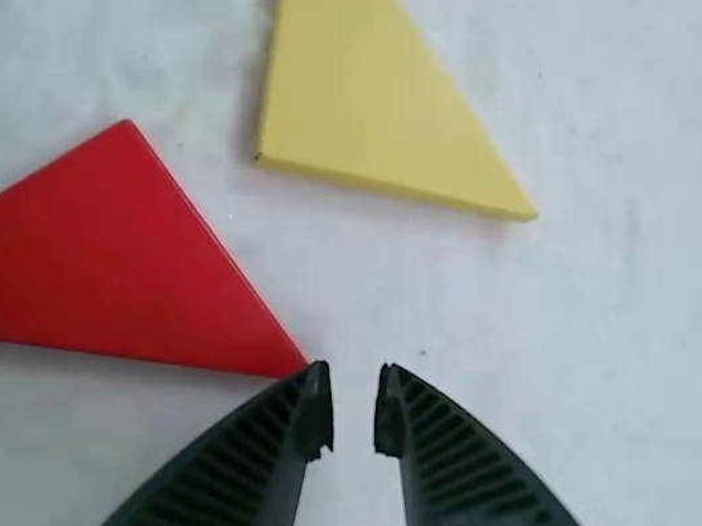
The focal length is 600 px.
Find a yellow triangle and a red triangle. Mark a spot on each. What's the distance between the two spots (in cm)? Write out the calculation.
Yellow triangle: at (366, 111), depth ≈ 13.9 cm
Red triangle: at (101, 257), depth ≈ 12.4 cm
Offset across the image ≈ 6.4 cm
Depth offset = 13.9 - 12.4 = 1.5 cm
Distance = sqrt(offset across the image^2 + depth offset^2) = sqrt(6.4^2 + 1.5^2) = 6.6 cm
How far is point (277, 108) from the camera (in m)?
0.133
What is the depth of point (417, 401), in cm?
11.6
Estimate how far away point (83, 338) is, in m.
0.123
